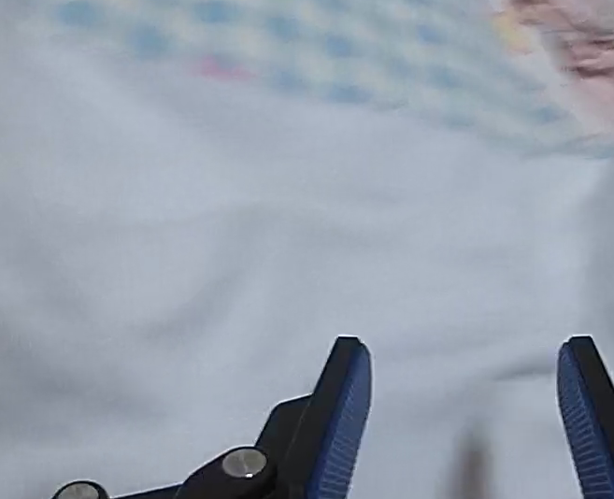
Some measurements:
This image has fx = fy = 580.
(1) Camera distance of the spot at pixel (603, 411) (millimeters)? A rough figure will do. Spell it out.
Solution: Eighty-seven millimetres.
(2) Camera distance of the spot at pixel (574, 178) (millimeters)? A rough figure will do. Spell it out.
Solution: Two hundred fifty-nine millimetres.
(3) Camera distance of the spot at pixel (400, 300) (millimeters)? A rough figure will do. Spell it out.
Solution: One hundred eighty millimetres.
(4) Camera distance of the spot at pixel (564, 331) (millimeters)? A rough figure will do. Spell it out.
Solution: Two hundred eight millimetres.
